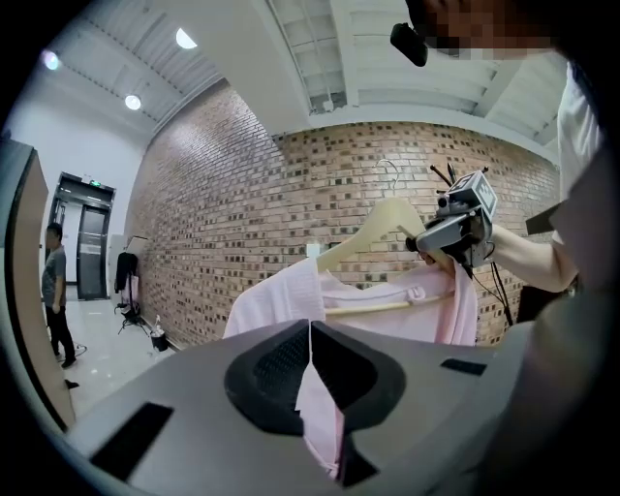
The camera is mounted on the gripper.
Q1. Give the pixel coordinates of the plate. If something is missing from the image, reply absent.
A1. absent

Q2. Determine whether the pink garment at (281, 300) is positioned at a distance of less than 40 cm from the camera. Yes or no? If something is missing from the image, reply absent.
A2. Yes

